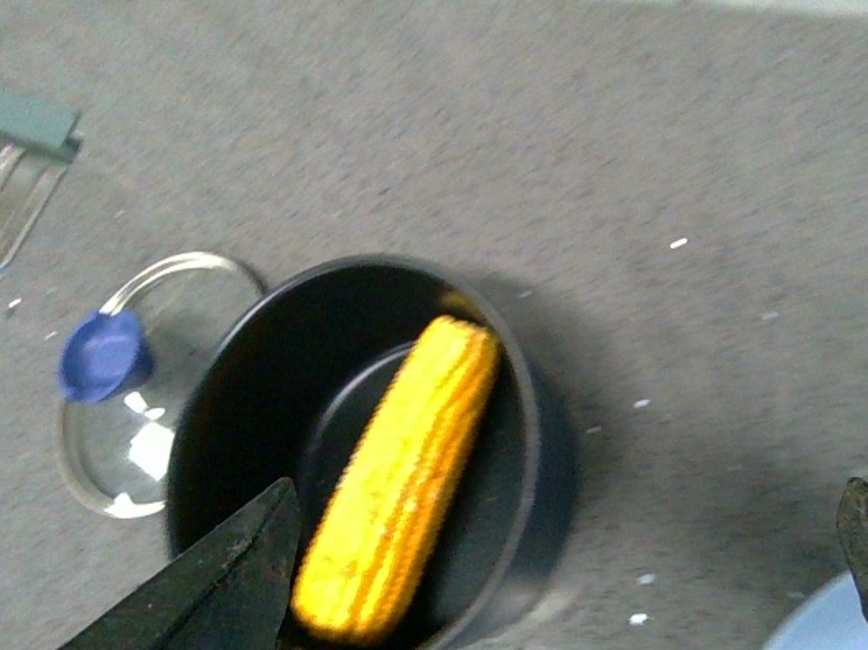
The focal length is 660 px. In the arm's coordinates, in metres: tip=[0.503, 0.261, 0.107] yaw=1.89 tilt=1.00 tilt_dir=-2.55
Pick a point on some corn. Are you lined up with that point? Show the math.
Corn: at (379, 529)
Where the gripper would land if it went straight down: (702, 591)
Offset right in the picture ≈ -0.128 m
Offset up in the picture ≈ 0.024 m
Picture right, in the arm's axes = (cos(yaw), sin(yaw)) = (cos(1.89), sin(1.89)) = (-0.314, 0.949)
Picture up, in the arm's axes = (-sin(yaw), cos(yaw)) = (-0.949, -0.314)
Move = offset right × picture right + offset up × picture up = -0.128 × (-0.314, 0.949) + 0.024 × (-0.949, -0.314) = (0.017, -0.129) m
Target = tip + move = (0.503, 0.261) + (0.017, -0.129) = (0.520, 0.132) m
Length of the move = √(0.017² + (-0.129)²) = 0.130 m
Lined up (within 0.02 m)? 0.130 ≥ 0.02, so no
